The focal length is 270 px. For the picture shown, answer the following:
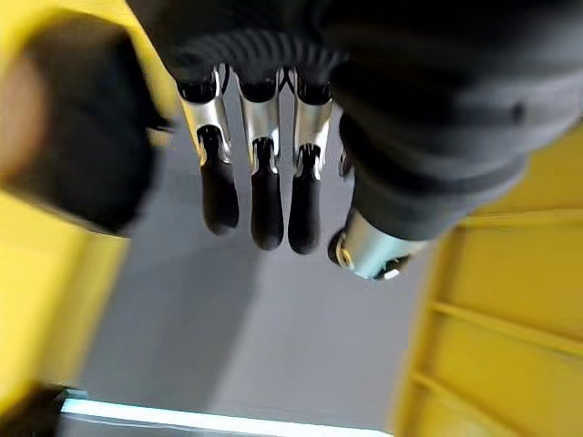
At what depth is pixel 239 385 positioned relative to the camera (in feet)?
2.442

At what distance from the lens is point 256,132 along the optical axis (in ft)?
0.417

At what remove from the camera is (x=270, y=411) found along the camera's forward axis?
30.35 inches

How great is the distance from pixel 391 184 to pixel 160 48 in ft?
0.251

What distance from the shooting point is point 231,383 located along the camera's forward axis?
0.738m

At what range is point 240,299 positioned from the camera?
2.478 feet

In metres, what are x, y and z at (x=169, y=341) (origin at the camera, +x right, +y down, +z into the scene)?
(-0.319, 0.288, 0.689)

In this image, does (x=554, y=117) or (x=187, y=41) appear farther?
(x=187, y=41)

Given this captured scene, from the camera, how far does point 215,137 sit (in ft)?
0.453

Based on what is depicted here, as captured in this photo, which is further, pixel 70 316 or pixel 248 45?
pixel 70 316

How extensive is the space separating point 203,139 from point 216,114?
14 millimetres

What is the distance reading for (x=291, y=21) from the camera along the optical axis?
2.29 inches

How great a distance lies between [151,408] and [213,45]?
2.760 ft

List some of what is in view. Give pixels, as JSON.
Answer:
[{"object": "blurred housing", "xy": [83, 137]}]

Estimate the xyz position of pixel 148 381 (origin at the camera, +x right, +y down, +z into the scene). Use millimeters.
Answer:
(-363, 376, 669)

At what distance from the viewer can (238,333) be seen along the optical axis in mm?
749

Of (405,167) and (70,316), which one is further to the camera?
(70,316)

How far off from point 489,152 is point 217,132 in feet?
0.385
